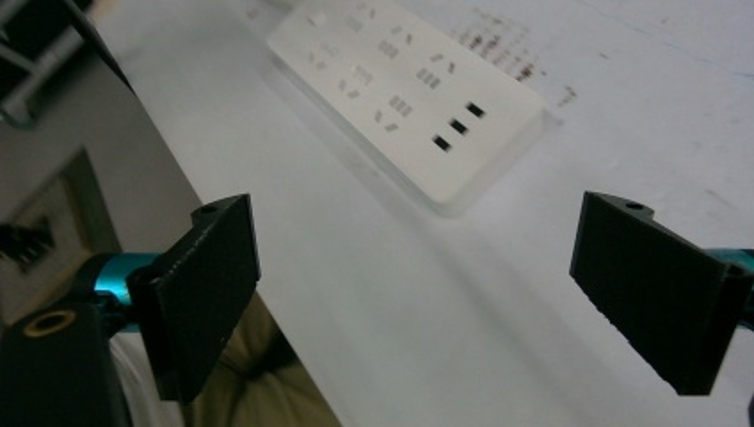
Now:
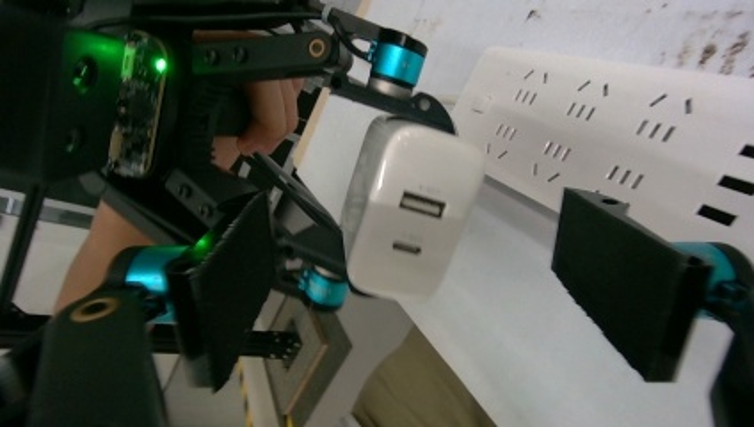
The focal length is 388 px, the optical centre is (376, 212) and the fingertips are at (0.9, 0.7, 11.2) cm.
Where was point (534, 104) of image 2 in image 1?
[359, 32]
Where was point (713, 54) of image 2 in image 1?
[479, 43]
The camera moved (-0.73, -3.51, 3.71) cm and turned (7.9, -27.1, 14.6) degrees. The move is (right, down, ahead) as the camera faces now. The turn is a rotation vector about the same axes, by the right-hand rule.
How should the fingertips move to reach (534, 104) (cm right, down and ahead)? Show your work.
Same point in image 1: (359, 32)
Lens distortion: small
Corrected for the turn = (359, 32) rotated by (-7.9, 27.1, -14.6) degrees = (506, 70)
Shift in y = 70 - 104 = -34 px
Pixels from centre = 70 - 212 = -142 px
Depth = (focal length · move down - pixels from centre · move ahead) / shift = (388 · (-3.51) - (-142) · 3.71) / (-34) = (-1361.88 - (-526.82)) / (-34) = -835.06 / (-34) = 24.6 cm
Right of the camera = (x - centre x) · depth / focal length = (534 - 376) · 24.6 / 388 = 10.0 cm
Down from the camera = (y - centre y) · depth / focal length = (104 - 212) · 24.6 / 388 = -6.8 cm
Offset = (right, down, depth) - fingertips = (10.0, -6.8, 24.6) - (0.9, 0.7, 11.2) = (9.1, -7.5, 13.4) cm
Is that point where the fingertips would close? no
